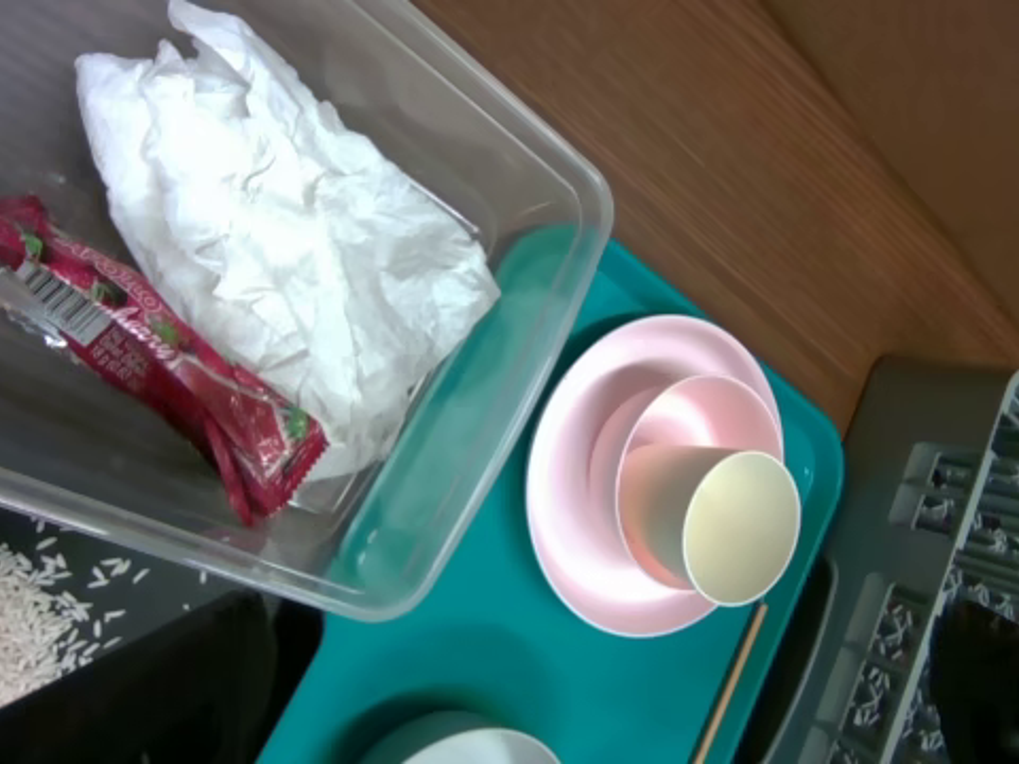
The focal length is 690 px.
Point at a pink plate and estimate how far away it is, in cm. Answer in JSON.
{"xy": [667, 349], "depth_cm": 40.7}
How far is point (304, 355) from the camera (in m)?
0.275
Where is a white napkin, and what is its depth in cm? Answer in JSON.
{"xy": [298, 251], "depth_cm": 27.1}
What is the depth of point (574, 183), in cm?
27.2
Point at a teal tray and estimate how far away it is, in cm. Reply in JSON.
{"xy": [491, 654], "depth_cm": 36.9}
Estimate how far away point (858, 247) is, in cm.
52.7
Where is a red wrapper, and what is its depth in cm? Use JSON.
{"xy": [260, 438], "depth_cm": 25.8}
